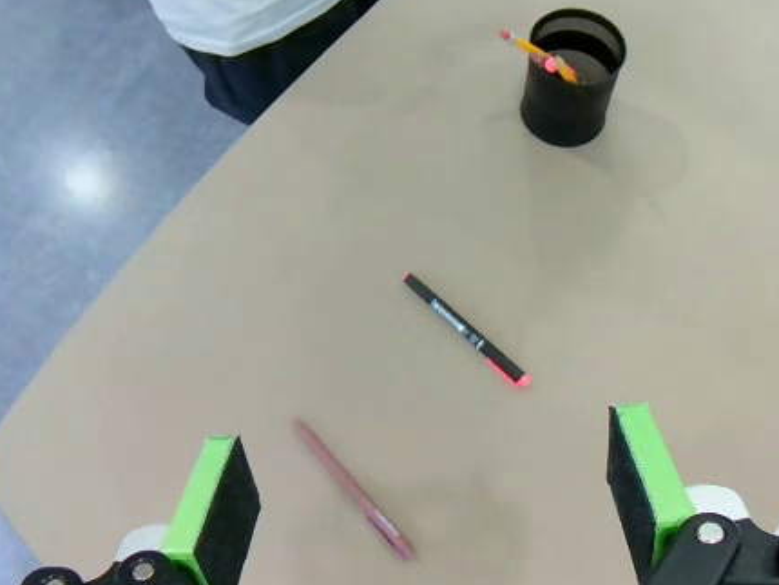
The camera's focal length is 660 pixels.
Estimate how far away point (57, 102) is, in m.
1.843
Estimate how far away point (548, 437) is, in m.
0.501
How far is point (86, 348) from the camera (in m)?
0.551
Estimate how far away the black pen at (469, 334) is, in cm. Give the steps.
Physical size: about 13.6 cm
Opposite edges: (404, 278), (528, 386)
Size in pixels = sqrt((528 - 404)^2 + (386 - 278)^2) = 164 px
Distance from the camera = focal length * physical size / size in pixels = 660 * 13.6 / 164 = 54.7 cm
